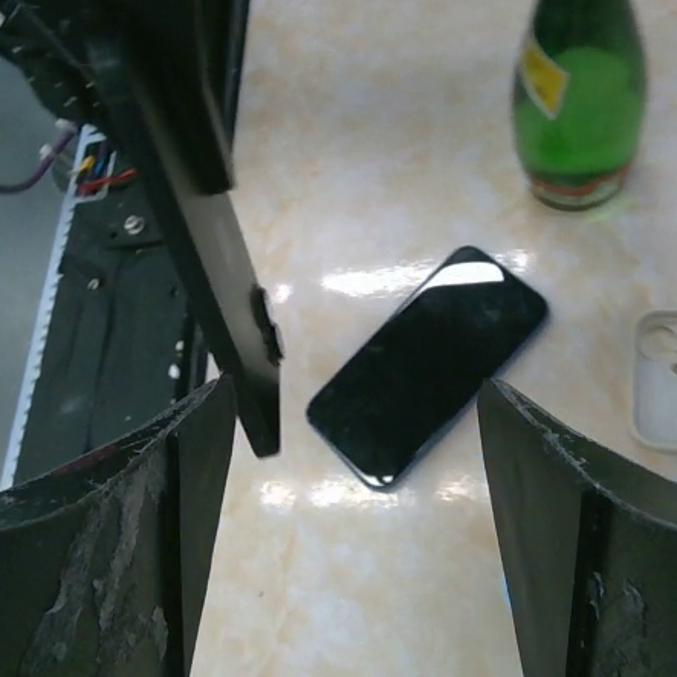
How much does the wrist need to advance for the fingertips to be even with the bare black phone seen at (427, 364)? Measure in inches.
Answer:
4.8
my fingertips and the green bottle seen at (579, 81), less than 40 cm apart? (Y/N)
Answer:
Y
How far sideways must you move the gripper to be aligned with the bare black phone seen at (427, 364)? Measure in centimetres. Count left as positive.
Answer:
-3.6
